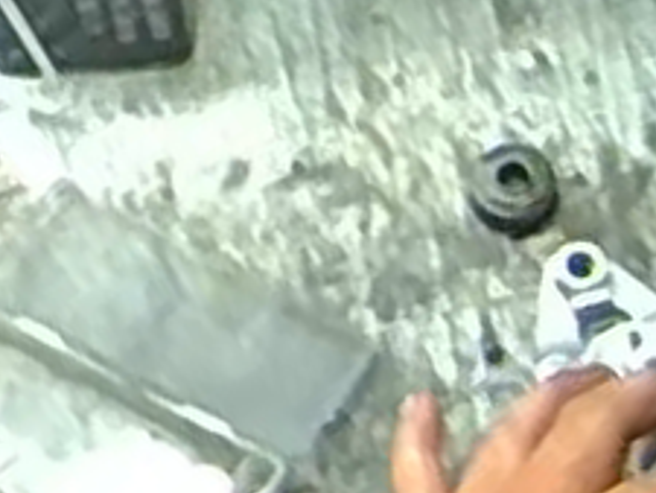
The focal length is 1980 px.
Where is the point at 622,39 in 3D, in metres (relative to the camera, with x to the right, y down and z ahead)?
(0.139, -0.098, 0.925)

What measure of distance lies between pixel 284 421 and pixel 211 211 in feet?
0.365

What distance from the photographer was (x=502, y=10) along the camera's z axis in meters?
0.936

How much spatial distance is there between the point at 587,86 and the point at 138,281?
0.738ft

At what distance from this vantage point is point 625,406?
1.966 ft

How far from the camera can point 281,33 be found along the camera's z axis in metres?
0.935

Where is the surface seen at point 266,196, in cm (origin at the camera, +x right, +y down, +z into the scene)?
(-2.7, -2.2, 89.0)

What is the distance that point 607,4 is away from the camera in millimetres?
933

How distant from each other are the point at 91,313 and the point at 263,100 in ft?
0.430

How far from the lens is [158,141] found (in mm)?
909

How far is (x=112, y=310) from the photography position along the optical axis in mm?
863

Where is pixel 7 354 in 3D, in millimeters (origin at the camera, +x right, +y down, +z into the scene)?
(-136, 46, 863)

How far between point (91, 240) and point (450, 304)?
0.160 metres

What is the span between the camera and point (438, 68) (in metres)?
0.920

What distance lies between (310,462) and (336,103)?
0.182 meters

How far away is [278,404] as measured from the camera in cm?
83.2

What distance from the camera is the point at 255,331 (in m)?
0.852

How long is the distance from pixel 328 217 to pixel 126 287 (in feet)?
0.307
